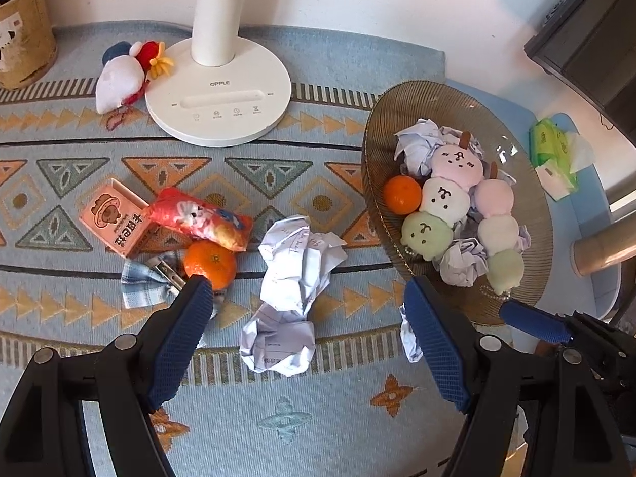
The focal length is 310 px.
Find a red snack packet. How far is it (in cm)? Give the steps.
Location: (200, 219)
Endpoints: (193, 236), (206, 202)
Span in pixels = √((206 − 193)² + (236 − 202)²) = 36 px
Real span ≈ 2.7 cm
Depth = focal length × real span / span in pixels = 310 × 2.7 / 36 = 23.2 cm
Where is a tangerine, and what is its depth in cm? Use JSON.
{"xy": [211, 262], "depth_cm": 21.3}
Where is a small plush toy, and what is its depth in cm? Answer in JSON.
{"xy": [122, 82], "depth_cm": 24.3}
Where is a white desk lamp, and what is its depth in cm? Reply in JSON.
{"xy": [218, 102], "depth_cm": 28.8}
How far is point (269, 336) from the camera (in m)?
0.21
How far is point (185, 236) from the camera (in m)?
0.24
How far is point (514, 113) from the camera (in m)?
0.51
